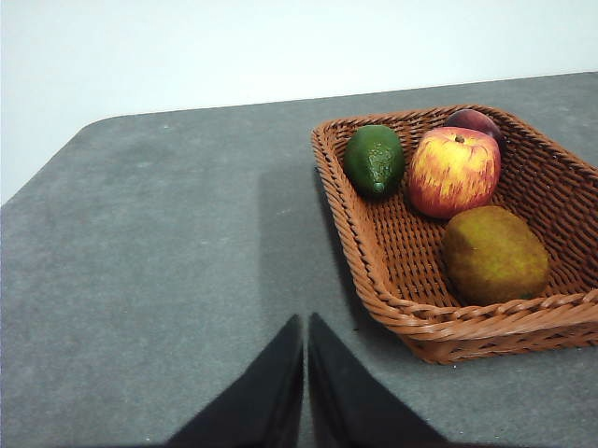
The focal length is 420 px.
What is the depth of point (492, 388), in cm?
23.4
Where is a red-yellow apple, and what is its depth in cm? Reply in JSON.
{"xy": [453, 172], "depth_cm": 31.6}
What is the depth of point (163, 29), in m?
0.63
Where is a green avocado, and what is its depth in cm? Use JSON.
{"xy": [374, 159], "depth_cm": 36.5}
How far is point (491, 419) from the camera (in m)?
0.22
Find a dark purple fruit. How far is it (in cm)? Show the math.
Pixel: (474, 119)
Edges: (452, 114), (501, 137)
Size in pixels = √((501 − 452)² + (137 − 114)²) = 54 px
True size ≈ 4.9 cm
Depth = focal length × true size / size in pixels = 420 × 4.9 / 54 = 38.1 cm
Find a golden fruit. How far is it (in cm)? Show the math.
Pixel: (494, 255)
Edges: (444, 261), (543, 246)
Size in pixels = √((543 − 444)² + (261 − 246)²) = 100 px
True size ≈ 5.9 cm
Depth = focal length × true size / size in pixels = 420 × 5.9 / 100 = 24.8 cm
